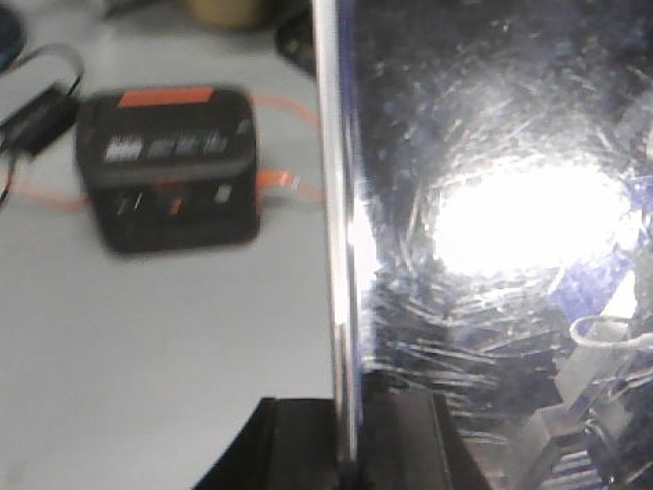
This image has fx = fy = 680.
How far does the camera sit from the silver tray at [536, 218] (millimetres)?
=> It's roughly 165 millimeters from the lens.
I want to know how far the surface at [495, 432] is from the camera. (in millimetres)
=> The depth is 172 millimeters.
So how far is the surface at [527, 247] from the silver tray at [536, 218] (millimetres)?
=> Looks like 7 millimeters.
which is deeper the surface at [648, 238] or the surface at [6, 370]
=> The surface at [6, 370] is more distant.
